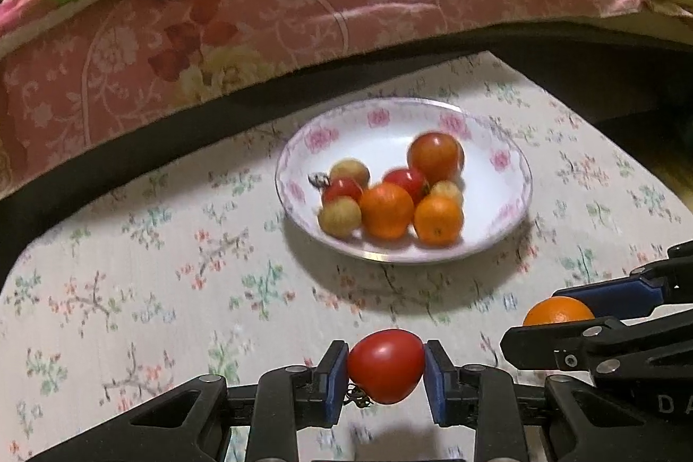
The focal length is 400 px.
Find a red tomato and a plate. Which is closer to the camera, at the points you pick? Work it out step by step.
Red tomato: at (386, 365), depth ≈ 14.1 cm
Plate: at (503, 214), depth ≈ 26.0 cm
Compare the depths: 14.1 < 26.0
Closer to the camera: red tomato
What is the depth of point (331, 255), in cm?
26.3
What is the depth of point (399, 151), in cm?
32.4
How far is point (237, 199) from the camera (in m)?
0.297
